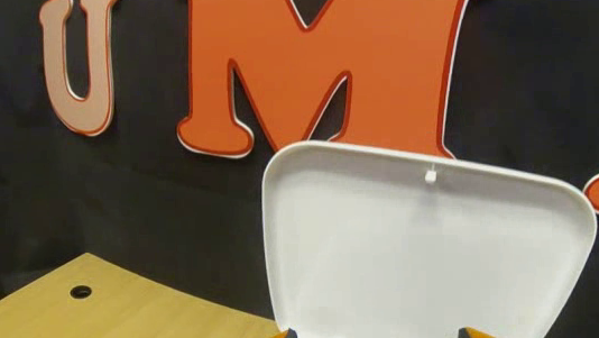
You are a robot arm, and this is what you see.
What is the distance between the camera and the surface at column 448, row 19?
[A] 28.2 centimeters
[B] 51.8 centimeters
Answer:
A
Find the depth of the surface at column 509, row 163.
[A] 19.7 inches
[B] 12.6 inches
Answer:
B
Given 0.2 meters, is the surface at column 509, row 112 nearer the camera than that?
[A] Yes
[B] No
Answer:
B
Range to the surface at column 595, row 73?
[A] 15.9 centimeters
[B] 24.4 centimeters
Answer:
B
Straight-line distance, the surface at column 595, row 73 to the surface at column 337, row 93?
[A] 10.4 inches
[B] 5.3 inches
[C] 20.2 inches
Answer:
A
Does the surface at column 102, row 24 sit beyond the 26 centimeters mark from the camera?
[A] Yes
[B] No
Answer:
A
